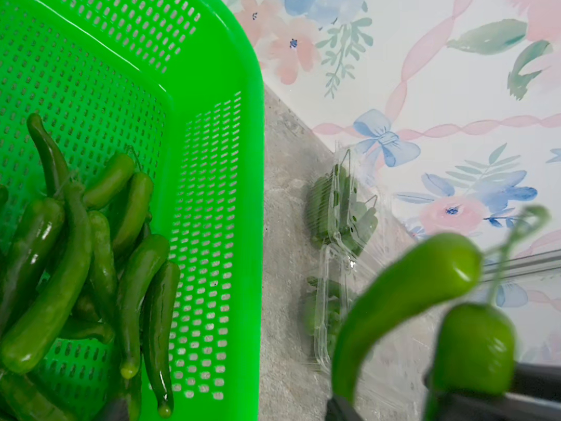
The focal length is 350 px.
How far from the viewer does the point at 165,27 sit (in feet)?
1.037

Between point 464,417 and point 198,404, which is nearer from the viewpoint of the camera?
point 464,417

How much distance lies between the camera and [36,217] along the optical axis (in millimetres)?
177

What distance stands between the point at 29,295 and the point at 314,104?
0.507 metres

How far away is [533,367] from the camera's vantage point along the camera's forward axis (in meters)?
0.138

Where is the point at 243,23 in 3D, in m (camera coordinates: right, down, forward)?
(-0.055, -0.248, 0.493)

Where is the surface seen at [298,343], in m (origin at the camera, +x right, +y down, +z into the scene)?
(0.018, 0.143, 0.407)

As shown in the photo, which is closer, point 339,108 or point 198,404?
point 198,404

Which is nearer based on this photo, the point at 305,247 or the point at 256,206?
the point at 256,206

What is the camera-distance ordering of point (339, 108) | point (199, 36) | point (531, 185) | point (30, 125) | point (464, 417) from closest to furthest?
point (464, 417)
point (30, 125)
point (199, 36)
point (339, 108)
point (531, 185)

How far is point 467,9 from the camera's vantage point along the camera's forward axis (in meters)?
0.480

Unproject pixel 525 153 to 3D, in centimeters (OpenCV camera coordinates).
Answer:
(40.4, -9.0, 65.7)

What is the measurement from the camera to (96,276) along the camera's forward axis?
7.93 inches

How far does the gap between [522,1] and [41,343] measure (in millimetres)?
596

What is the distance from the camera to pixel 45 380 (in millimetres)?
197

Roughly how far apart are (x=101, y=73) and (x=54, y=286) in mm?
211

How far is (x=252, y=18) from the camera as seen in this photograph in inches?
19.16

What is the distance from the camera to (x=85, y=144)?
0.874ft

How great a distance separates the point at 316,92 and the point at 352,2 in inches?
5.24

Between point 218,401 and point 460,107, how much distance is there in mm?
556

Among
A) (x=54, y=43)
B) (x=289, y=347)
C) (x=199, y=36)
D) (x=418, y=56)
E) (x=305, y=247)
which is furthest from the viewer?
(x=418, y=56)

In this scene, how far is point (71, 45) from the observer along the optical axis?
28.6 centimetres

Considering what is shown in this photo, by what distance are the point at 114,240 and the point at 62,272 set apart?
6.5 centimetres
